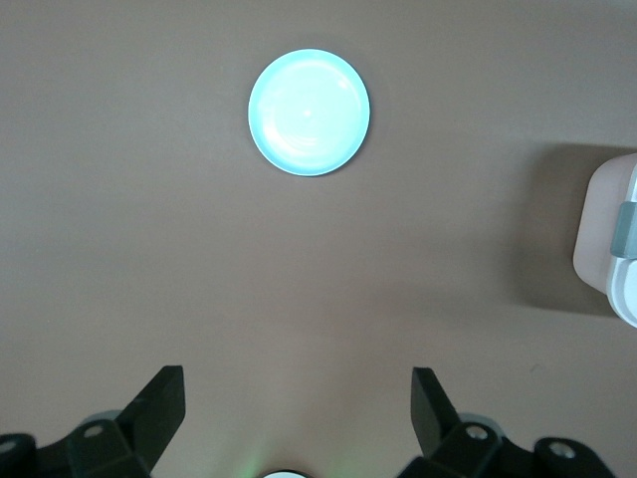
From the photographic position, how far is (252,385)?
2.232 ft

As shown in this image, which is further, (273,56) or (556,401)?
(556,401)

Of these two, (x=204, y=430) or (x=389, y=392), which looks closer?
(x=389, y=392)

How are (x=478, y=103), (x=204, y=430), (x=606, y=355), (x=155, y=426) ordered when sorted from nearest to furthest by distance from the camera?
(x=155, y=426), (x=478, y=103), (x=606, y=355), (x=204, y=430)

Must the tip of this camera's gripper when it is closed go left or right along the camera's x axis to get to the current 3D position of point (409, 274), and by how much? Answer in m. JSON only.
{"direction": "right", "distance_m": 0.152}

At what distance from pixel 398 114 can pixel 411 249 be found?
0.21 m

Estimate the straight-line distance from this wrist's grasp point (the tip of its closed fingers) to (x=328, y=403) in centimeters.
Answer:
55.3

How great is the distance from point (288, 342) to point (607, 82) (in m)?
0.63

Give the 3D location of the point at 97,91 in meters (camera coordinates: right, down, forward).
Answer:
(-0.365, -0.247, 0.621)

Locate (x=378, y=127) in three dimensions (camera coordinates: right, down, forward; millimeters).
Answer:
(87, -177, 591)

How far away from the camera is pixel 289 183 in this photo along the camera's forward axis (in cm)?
61.7

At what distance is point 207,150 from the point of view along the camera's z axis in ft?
2.04

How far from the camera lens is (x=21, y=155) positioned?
0.65 m

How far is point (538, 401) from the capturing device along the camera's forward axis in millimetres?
637

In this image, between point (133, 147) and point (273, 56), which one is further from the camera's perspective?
point (133, 147)

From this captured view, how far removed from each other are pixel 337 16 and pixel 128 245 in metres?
0.50

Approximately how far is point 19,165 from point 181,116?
0.998ft

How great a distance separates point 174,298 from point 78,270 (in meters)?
0.18

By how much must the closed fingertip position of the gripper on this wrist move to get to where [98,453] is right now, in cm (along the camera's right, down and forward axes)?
(-4.5, -1.0, -6.9)

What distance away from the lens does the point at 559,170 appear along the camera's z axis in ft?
1.89

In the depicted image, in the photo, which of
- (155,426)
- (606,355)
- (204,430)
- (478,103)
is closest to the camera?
(155,426)

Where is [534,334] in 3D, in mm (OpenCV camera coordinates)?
(345, 147, 619)

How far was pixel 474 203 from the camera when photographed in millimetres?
595

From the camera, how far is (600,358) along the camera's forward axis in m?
0.61

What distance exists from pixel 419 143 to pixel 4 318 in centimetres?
79.8

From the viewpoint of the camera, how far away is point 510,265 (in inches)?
23.84

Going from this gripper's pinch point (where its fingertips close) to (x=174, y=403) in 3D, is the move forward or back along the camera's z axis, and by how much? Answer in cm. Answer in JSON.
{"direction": "back", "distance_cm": 2.1}
